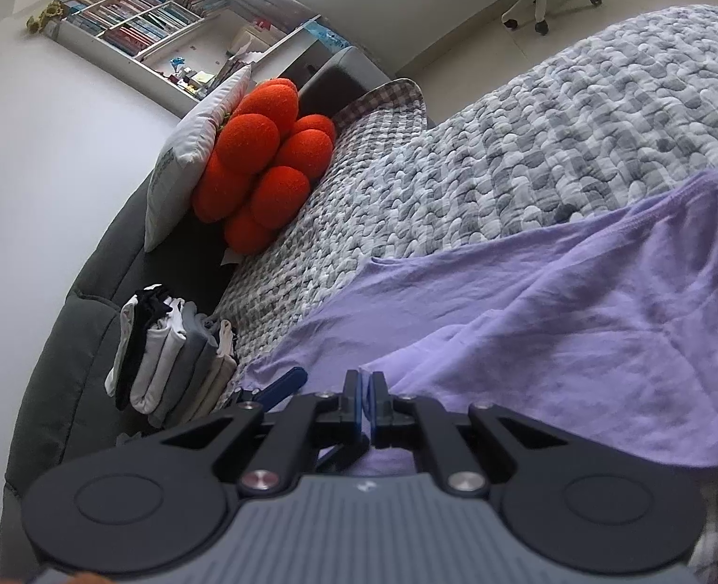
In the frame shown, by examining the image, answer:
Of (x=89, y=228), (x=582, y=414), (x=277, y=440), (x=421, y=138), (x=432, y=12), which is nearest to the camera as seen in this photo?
(x=277, y=440)

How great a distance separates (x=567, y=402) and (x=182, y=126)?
78.0 cm

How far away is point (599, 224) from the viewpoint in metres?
0.159

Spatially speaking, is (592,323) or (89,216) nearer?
(592,323)

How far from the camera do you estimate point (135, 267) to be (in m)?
0.810

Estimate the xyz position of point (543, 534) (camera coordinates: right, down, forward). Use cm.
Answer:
(2.8, 3.7, 3.9)

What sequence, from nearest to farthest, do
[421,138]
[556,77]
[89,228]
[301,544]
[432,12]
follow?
[301,544]
[556,77]
[421,138]
[89,228]
[432,12]

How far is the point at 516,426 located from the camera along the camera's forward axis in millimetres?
76

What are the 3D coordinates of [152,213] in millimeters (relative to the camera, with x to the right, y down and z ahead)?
(-494, -189, 720)

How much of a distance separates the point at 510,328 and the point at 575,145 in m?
0.157

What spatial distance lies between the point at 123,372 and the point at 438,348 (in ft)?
1.761

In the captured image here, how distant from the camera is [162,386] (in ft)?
1.681

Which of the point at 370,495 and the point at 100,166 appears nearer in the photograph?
the point at 370,495

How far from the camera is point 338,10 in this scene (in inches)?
65.50

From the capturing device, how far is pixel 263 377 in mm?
408

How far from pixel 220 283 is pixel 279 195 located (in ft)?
1.070

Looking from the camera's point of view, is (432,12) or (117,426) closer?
(117,426)

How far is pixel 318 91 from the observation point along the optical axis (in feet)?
2.500

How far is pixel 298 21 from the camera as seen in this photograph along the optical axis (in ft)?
5.408

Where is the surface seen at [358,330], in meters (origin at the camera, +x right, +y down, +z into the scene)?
(0.000, 0.031, 0.286)

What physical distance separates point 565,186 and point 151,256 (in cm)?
93.7

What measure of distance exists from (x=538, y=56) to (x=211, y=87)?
1379mm

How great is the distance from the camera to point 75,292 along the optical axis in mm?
775
